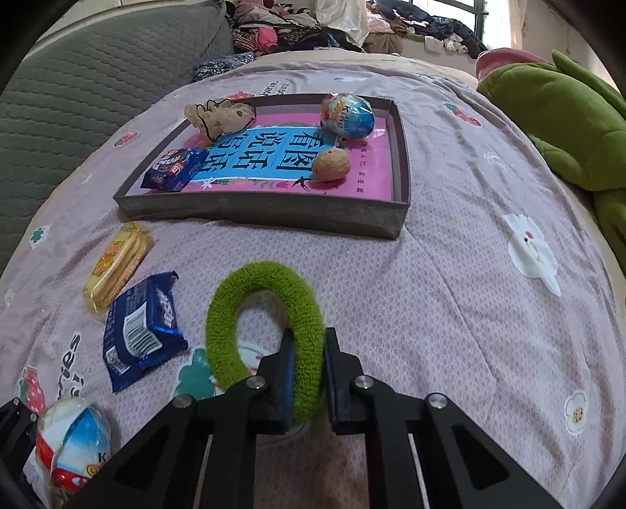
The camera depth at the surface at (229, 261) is 16.6cm.
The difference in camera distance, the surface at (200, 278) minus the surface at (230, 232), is -2.5cm.
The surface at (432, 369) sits 11.2cm from the camera.
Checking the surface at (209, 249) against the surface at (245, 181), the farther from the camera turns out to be the surface at (245, 181).
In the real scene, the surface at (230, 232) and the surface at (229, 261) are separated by 3.0cm, point to point.
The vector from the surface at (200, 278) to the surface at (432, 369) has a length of 15.9cm.
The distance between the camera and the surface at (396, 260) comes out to 15.6cm.
